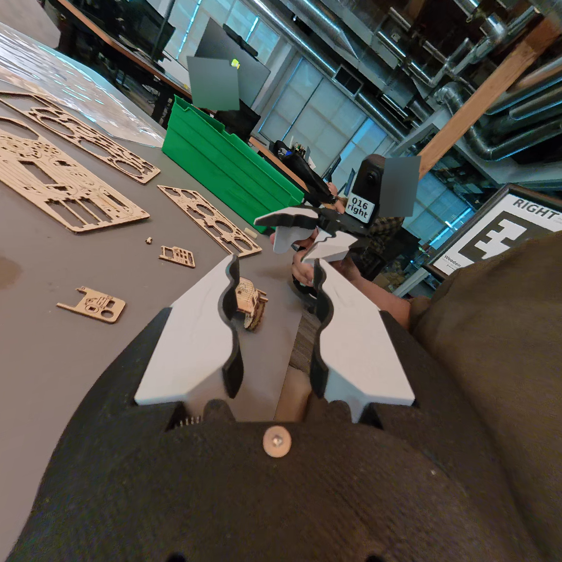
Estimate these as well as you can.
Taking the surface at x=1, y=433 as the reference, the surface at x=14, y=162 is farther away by 107 mm.
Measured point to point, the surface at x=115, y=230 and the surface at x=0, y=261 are 93 mm apart.
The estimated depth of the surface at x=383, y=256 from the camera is 1986 mm.
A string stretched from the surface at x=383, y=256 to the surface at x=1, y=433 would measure 2142 mm.
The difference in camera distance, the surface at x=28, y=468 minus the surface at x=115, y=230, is -133 mm.
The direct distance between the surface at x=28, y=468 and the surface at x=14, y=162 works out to 247 mm.
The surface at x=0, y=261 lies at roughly 145 mm from the camera.
